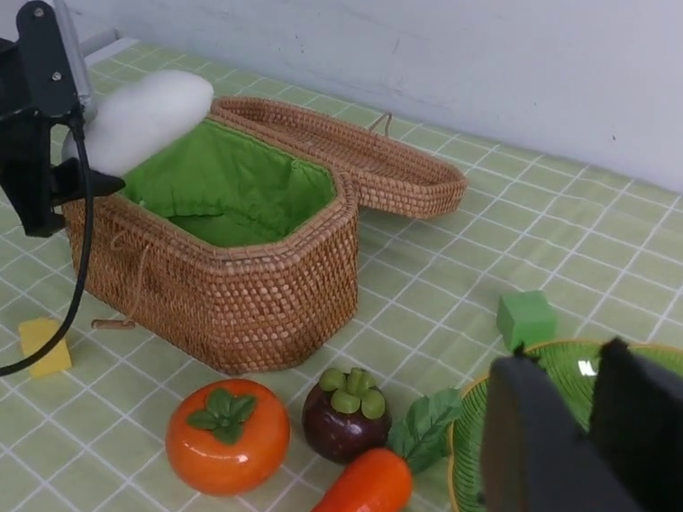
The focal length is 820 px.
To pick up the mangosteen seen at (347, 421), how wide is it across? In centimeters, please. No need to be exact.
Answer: 6 centimeters.
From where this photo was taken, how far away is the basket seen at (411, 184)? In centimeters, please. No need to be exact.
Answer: 72 centimeters.
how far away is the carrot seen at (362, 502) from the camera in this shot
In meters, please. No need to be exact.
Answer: 0.53 meters.
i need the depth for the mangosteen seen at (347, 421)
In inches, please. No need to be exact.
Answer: 22 inches.
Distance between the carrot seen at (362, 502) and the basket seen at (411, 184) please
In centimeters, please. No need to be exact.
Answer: 30 centimeters.
